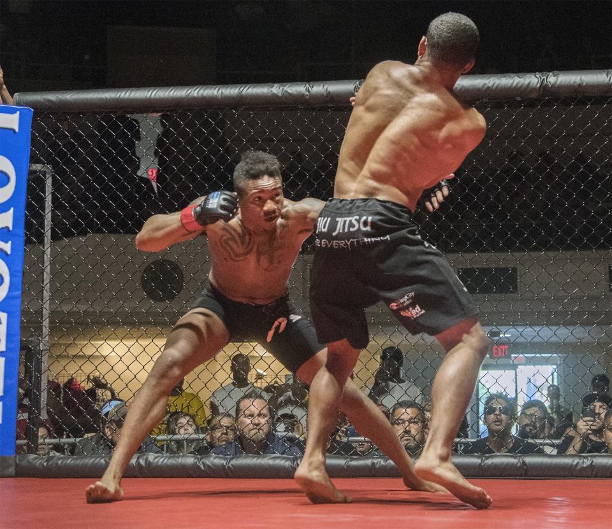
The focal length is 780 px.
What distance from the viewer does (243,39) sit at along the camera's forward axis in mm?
9383

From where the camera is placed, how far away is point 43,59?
883 cm

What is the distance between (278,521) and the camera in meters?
1.59

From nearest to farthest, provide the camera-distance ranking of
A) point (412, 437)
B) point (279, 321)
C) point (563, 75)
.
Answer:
point (279, 321)
point (563, 75)
point (412, 437)

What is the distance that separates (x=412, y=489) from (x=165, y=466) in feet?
3.33

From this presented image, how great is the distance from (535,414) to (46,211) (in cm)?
281

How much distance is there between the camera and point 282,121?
7.41 m

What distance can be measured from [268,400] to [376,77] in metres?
2.32

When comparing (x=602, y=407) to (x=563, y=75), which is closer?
(x=563, y=75)

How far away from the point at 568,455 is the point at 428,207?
1.25m

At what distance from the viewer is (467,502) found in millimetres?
1687

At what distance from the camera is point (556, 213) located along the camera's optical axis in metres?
7.15

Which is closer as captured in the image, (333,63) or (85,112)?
(85,112)

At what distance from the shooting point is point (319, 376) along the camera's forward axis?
6.49 feet

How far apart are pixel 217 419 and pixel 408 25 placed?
22.8ft

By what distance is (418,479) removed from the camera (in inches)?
88.0

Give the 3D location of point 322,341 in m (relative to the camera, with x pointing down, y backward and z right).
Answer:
(0.19, -1.94, 0.04)

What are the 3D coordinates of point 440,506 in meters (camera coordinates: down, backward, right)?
(0.56, -1.82, 0.31)

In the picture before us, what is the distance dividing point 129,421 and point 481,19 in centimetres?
813

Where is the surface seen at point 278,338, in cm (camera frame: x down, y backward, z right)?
(22, -234, -8)

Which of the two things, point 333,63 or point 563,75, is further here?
point 333,63

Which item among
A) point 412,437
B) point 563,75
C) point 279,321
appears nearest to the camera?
point 279,321

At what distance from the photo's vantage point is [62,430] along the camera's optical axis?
4.43m
